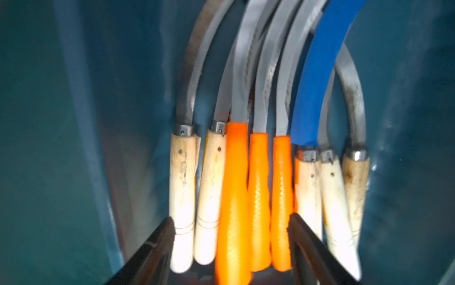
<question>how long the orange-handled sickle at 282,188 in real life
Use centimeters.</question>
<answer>around 13.2 centimeters</answer>
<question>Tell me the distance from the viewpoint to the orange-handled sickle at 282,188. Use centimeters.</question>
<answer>I'd estimate 14.2 centimeters.</answer>
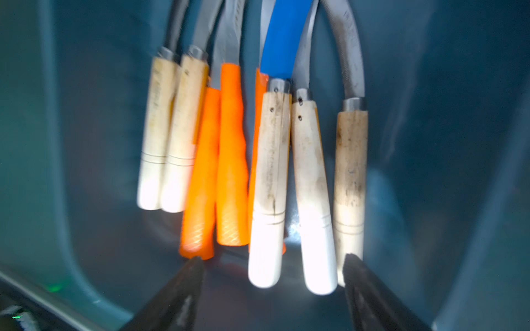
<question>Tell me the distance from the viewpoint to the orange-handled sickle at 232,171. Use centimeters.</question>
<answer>I'd estimate 16.0 centimeters.</answer>
